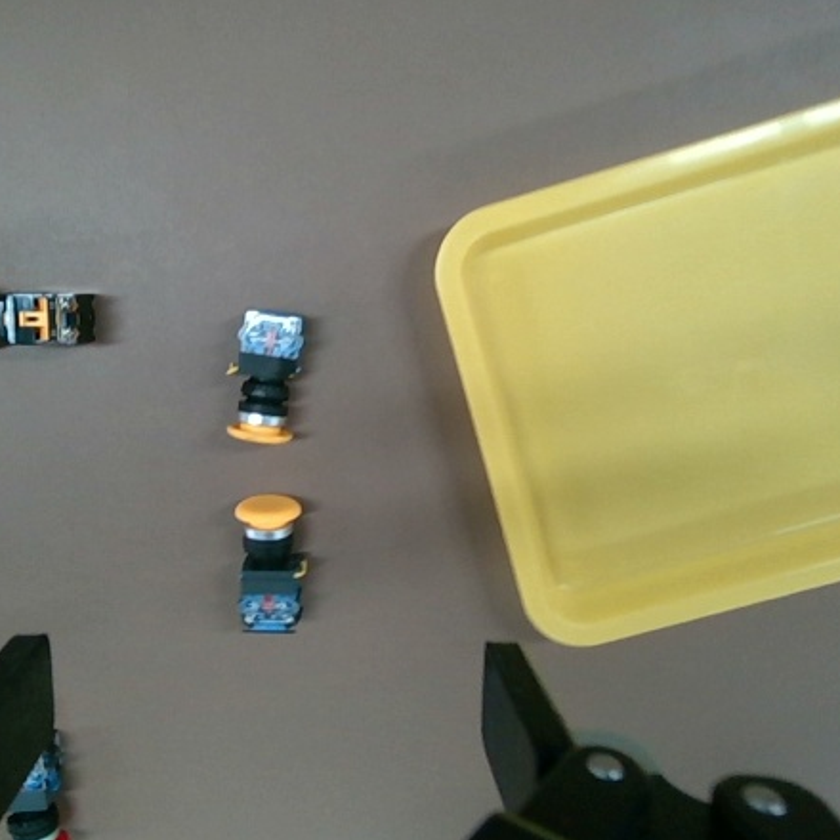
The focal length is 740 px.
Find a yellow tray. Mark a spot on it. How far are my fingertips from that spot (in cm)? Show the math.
Where the fingertips would meet: at (275, 657), depth ≈ 16.4 cm
Yellow tray: at (701, 365), depth ≈ 43.9 cm
Forward = object depth - fingertip depth = 43.9 - 16.4 = 27.5 cm
Right of the fingertips ≈ 23.7 cm
Down from the fingertips ≈ -7.4 cm
Total distance = √(forward² + right² + down²) = √(27.5² + 23.7² + (-7.4)²) = 37.0 cm
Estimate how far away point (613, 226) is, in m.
0.432
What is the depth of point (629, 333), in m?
0.439
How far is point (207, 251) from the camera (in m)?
0.445
